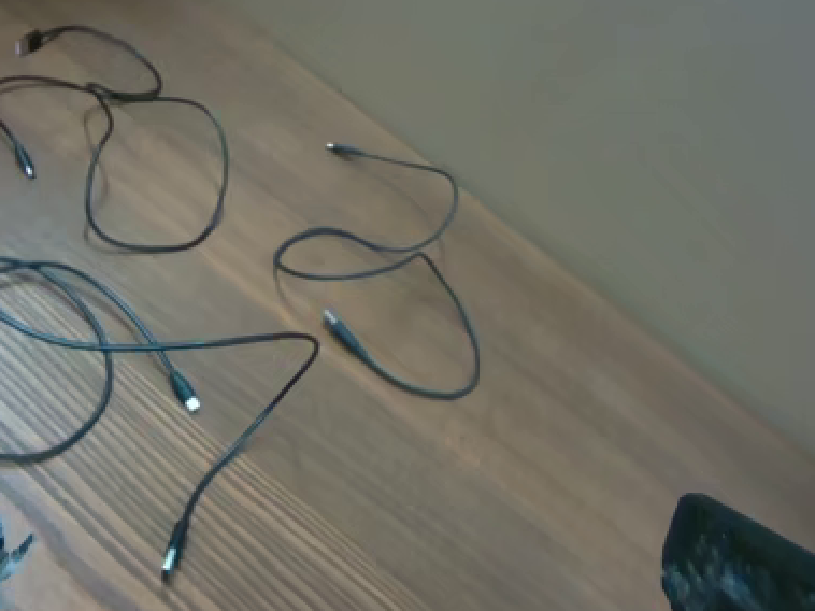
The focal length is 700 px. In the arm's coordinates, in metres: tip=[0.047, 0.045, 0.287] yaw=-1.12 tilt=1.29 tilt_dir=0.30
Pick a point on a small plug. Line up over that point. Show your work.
Small plug: pixel (181, 388)
Going straight down, the gripper lands: below the image
Offset right in the image ≈ 0.039 m
Offset up in the image ≈ 0.236 m
Image right, in the arm's axes = (cos(yaw), sin(yaw)) = (cos(-1.12), sin(-1.12)) = (0.436, -0.900)
Image up, in the arm's axes = (-sin(yaw), cos(yaw)) = (0.900, 0.436)
Move = offset right * image right + offset up * image up = 0.039 * (0.436, -0.900) + 0.236 * (0.900, 0.436) = (0.229, 0.068) m
Goal = tip + move = (0.047, 0.045) + (0.229, 0.068) = (0.276, 0.113) m
Length of the move = sqrt(0.229^2 + 0.068^2) = 0.239 m
Already lined up (within 0.02 m)? 0.239 >= 0.02, so no
